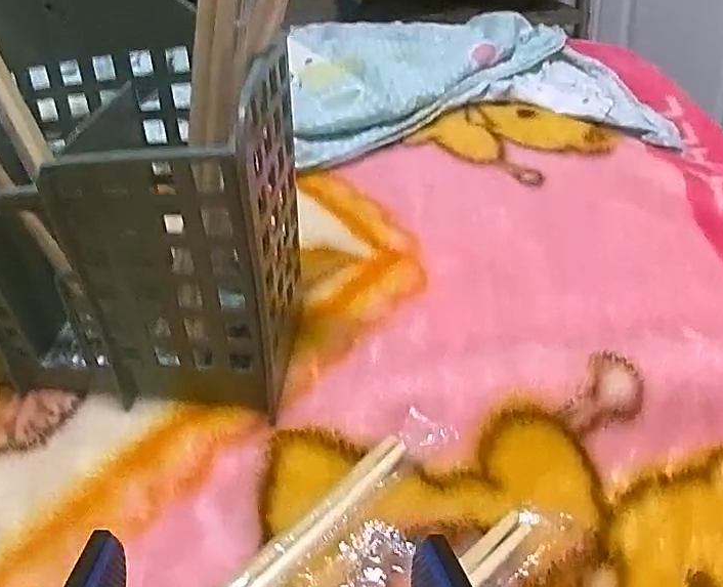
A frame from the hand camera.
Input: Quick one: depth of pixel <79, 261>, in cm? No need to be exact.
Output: 18 cm.
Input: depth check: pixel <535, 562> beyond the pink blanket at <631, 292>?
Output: No.
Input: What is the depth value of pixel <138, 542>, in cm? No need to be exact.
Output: 18 cm.
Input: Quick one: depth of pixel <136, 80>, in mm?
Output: 216 mm.
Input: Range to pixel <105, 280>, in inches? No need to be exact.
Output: 7 in.
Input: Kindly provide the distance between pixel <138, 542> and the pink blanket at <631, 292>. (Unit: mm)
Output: 233 mm.
